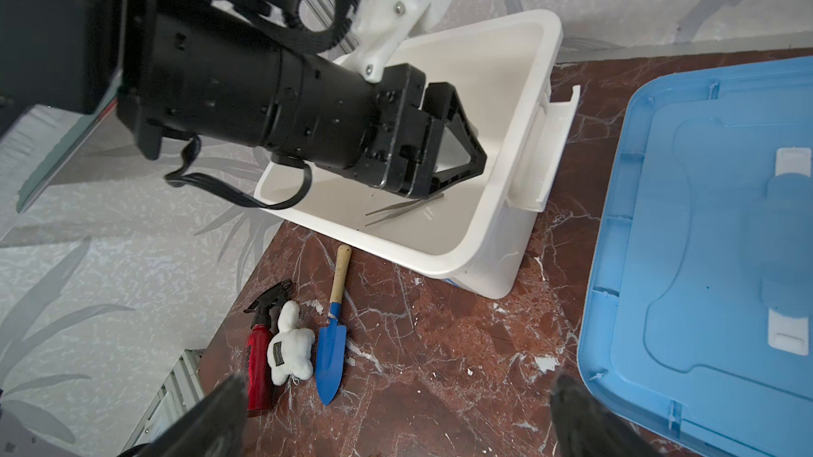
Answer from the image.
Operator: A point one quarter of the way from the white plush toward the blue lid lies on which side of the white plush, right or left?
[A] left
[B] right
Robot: B
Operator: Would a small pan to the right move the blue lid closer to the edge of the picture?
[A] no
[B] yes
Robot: A
